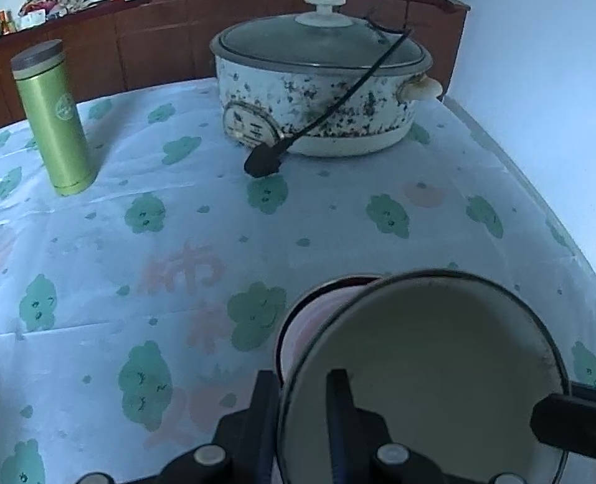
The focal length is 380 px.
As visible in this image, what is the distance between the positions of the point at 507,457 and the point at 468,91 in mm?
2432

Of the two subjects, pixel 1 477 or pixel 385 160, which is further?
pixel 385 160

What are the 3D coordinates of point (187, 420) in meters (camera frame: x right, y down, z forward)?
(-0.079, 0.124, 0.239)

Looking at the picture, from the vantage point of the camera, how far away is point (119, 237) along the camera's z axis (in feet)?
1.173

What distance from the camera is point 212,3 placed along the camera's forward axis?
1.691 m

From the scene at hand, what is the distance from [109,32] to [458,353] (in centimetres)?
221.3

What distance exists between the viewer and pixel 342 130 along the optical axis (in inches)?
16.33

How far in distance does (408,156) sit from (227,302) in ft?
1.017

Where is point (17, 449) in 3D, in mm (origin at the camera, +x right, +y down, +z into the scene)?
(-223, 153, 204)

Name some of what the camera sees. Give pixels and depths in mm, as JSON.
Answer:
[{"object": "green flask", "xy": [55, 116], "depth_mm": 338}, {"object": "white enamel bowl", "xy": [426, 409], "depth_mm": 131}, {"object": "wooden sideboard", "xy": [188, 28], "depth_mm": 1762}, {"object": "floral tablecloth", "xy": [95, 265], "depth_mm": 331}]

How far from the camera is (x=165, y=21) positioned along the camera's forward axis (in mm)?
1702

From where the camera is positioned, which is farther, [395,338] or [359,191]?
[359,191]

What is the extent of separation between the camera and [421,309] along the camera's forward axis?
13.0 cm

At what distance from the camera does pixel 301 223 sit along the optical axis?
378mm

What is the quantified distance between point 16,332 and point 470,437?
0.362 m

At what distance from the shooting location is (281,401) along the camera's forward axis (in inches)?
4.05

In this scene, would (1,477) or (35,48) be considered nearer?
(1,477)

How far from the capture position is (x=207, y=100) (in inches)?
22.28
